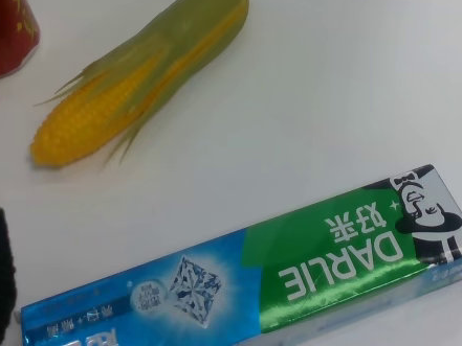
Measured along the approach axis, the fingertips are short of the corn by 29.5 cm.
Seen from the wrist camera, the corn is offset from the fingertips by 7.4 cm to the left.
